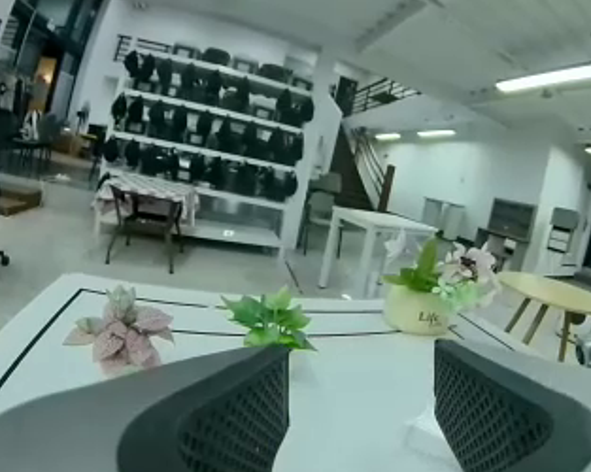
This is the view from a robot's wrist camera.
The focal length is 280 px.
- real distance the surface at (527, 165) to the surface at (429, 63): 2.4 m
- sensor-to-surface at (204, 176) distance: 2.9 m
- measured depth of the surface at (235, 314): 0.3 m
- depth of the surface at (531, 168): 3.5 m
- deeper object, the surface at (369, 206) vs the surface at (527, 165): The surface at (369, 206)
- 3D distance between the surface at (369, 206) and the surface at (539, 57): 3.9 m
- depth of the surface at (539, 57): 2.0 m
- dist the surface at (531, 168) to the surface at (235, 314): 5.2 m
